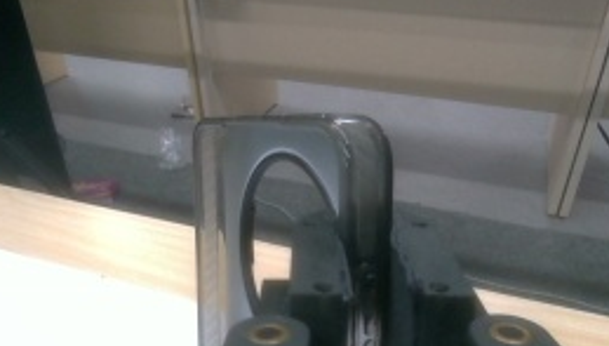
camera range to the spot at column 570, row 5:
126.3 cm
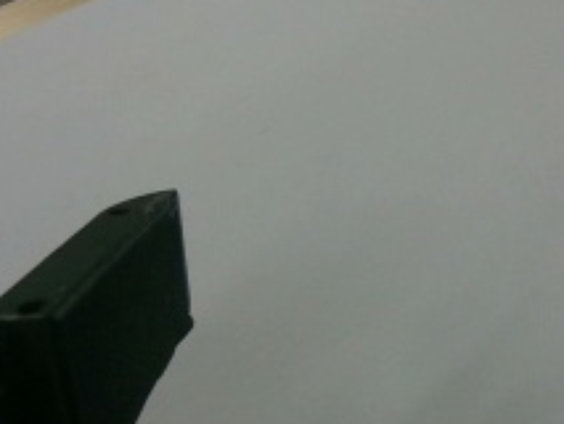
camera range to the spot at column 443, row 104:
27.1 cm
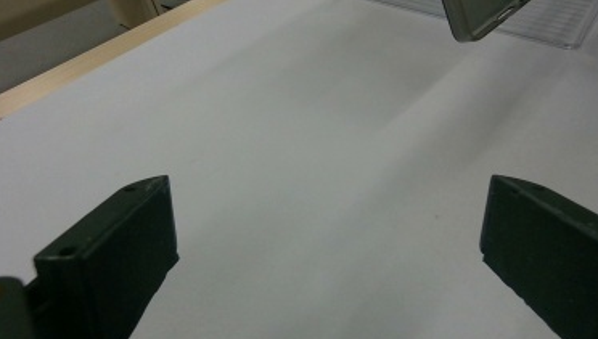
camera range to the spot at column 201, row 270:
20.3 cm
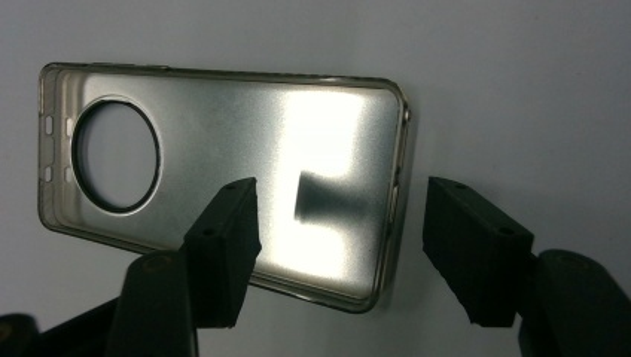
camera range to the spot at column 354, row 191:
12.2 cm
